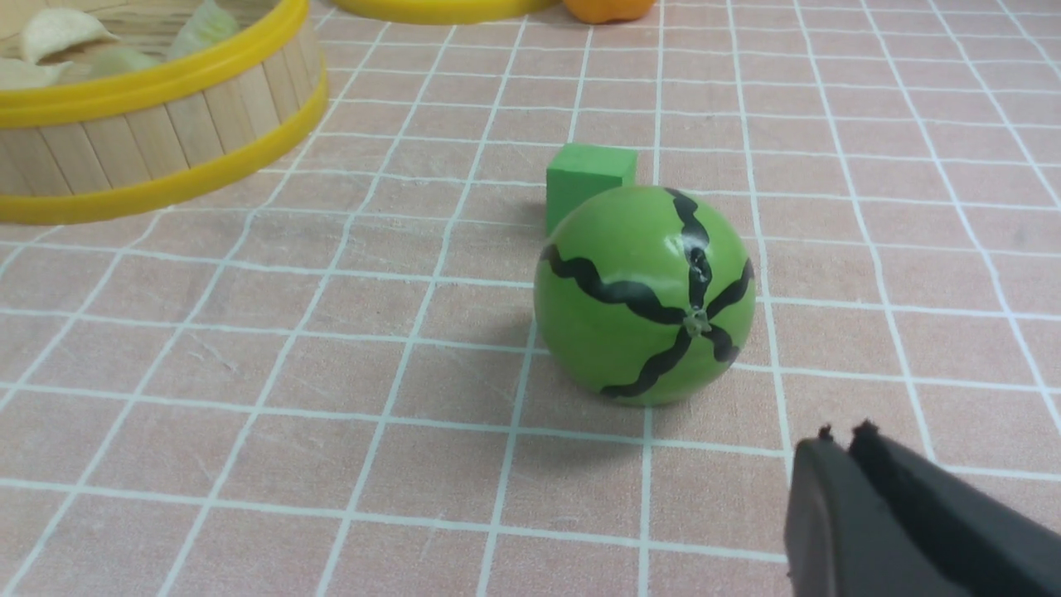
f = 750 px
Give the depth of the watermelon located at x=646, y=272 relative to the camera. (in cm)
23.9 cm

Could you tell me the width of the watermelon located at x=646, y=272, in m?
0.075 m

